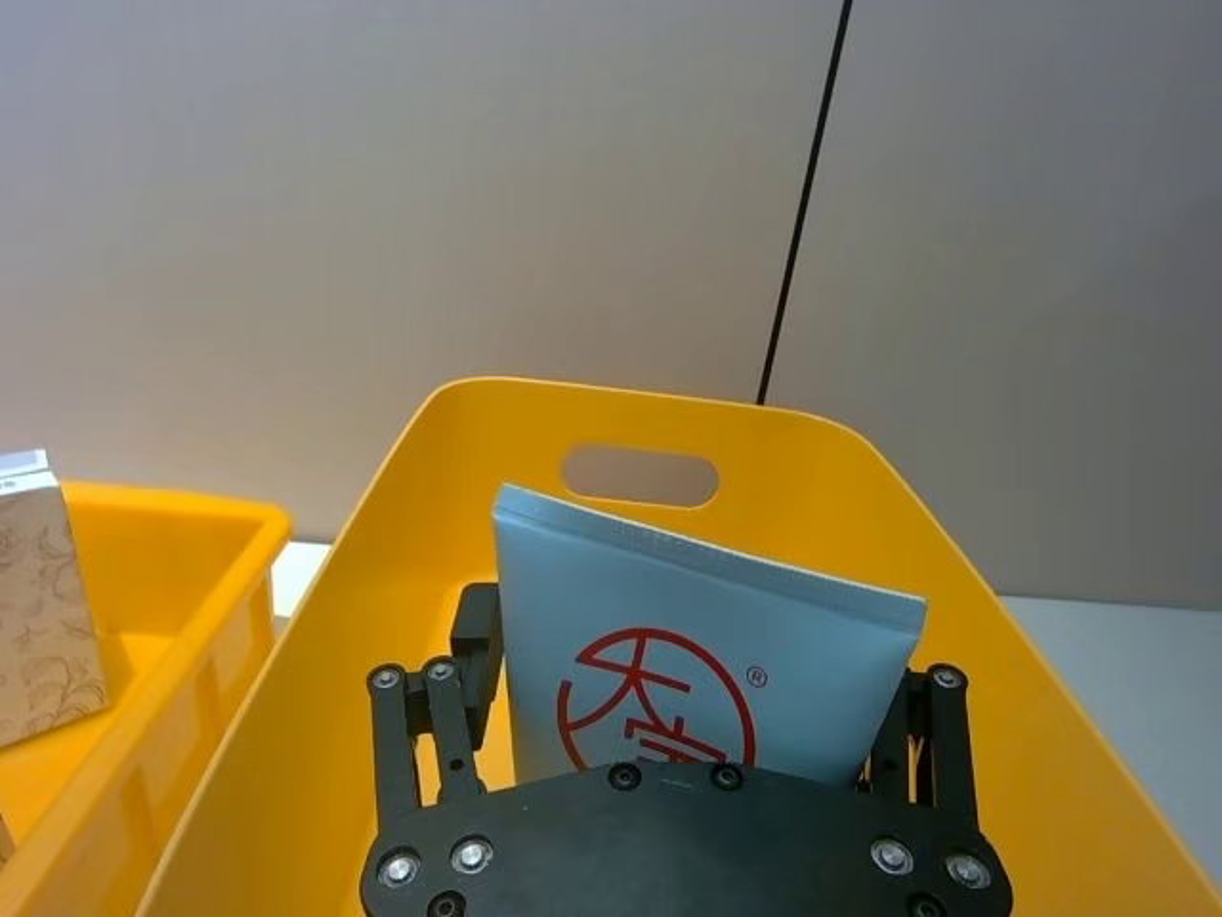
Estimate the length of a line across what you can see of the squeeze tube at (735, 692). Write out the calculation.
Physical size ≈ 7.2 cm
Opposite edges: (504, 629), (876, 731)
Size in pixels = √((876 - 504)² + (731 - 629)²) = 386 px
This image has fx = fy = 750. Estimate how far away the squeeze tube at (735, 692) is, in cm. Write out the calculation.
Depth = focal length × physical size / size in pixels = 750 × 7.2 / 386 = 14.0 cm
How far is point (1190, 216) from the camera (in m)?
0.36
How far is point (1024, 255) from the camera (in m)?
0.37
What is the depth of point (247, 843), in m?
0.16
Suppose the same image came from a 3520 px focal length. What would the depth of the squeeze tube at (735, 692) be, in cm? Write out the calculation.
Depth = focal length × physical size / size in pixels = 3520 × 7.2 / 386 = 65.7 cm
